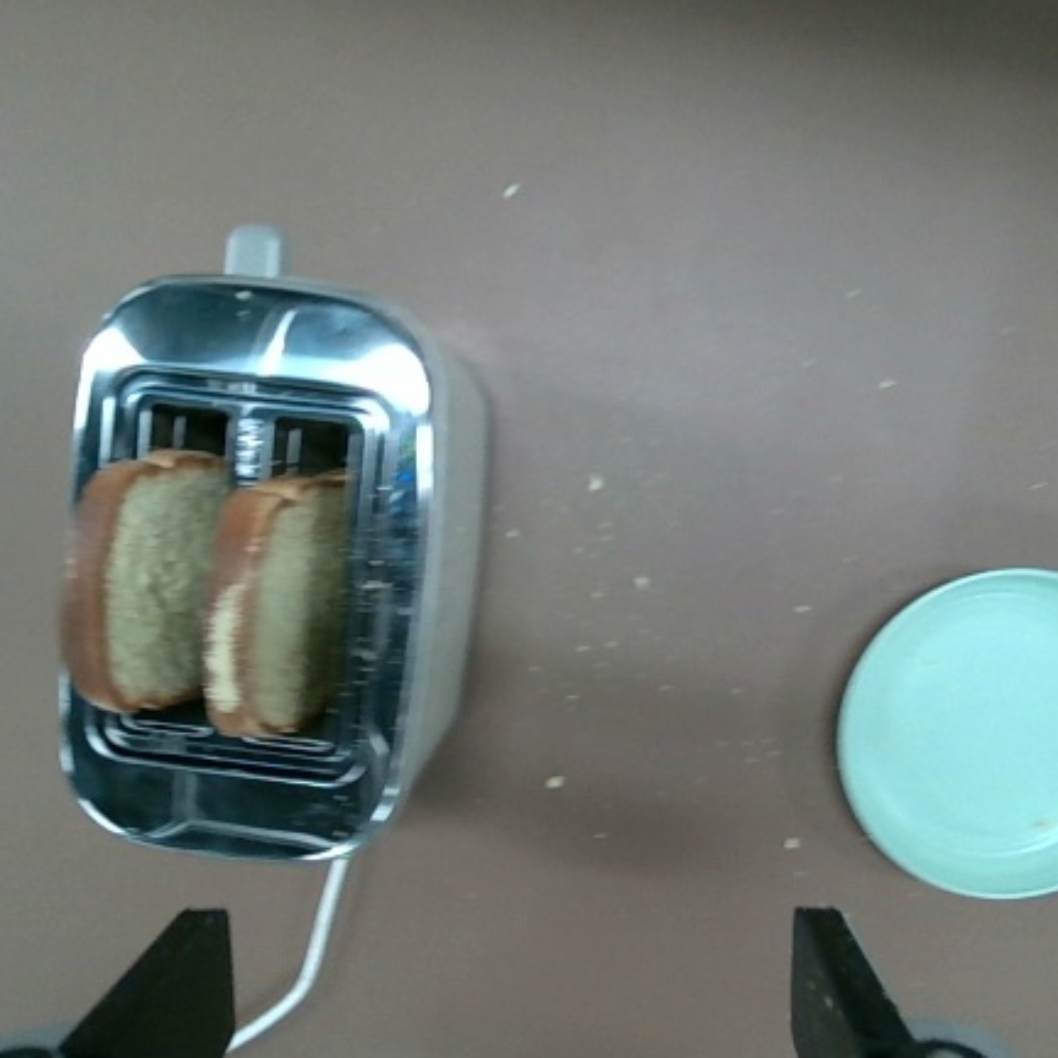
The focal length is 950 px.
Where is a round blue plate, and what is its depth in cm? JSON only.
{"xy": [1012, 711], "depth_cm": 56.9}
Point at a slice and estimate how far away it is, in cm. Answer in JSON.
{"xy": [135, 584], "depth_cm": 36.9}
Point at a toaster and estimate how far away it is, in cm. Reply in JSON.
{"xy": [270, 373], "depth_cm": 38.6}
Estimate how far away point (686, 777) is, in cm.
58.4
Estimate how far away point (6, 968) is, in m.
0.607
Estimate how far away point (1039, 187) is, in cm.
54.6
